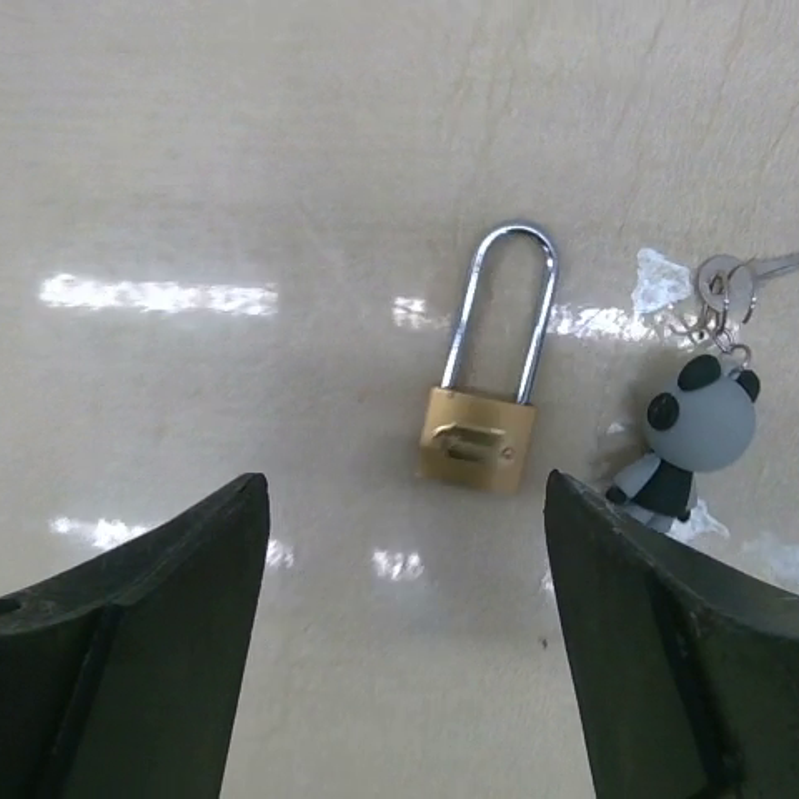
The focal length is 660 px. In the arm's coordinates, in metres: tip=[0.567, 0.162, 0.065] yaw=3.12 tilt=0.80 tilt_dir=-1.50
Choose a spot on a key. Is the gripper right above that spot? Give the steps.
Key: at (754, 273)
Where the gripper would land: (418, 462)
Offset right in the image ≈ 0.091 m
Offset up in the image ≈ 0.052 m
Image right, in the arm's axes = (cos(yaw), sin(yaw)) = (cos(3.12), sin(3.12)) = (-1.000, 0.022)
Image up, in the arm's axes = (-sin(yaw), cos(yaw)) = (-0.022, -1.000)
Move = offset right * image right + offset up * image up = 0.091 * (-1.000, 0.022) + 0.052 * (-0.022, -1.000) = (-0.092, -0.050) m
Goal = tip + move = (0.567, 0.162) + (-0.092, -0.050) = (0.475, 0.112) m
Distance to move = sqrt((-0.092)^2 + (-0.050)^2) = 0.105 m
Lined up (within 0.02 m)? 0.105 >= 0.02, so no
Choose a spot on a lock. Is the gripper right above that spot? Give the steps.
Lock: at (476, 431)
Where the gripper would land: (418, 462)
Offset right in the image ≈ 0.016 m
Offset up in the image ≈ 0.008 m
Image right, in the arm's axes = (cos(yaw), sin(yaw)) = (cos(3.12), sin(3.12)) = (-1.000, 0.022)
Image up, in the arm's axes = (-sin(yaw), cos(yaw)) = (-0.022, -1.000)
Move = offset right * image right + offset up * image up = 0.016 * (-1.000, 0.022) + 0.008 * (-0.022, -1.000) = (-0.016, -0.008) m
Goal = tip + move = (0.567, 0.162) + (-0.016, -0.008) = (0.551, 0.154) m
Distance to move = sqrt((-0.016)^2 + (-0.008)^2) = 0.018 m
Lined up (within 0.02 m)? 0.018 < 0.02, so yes
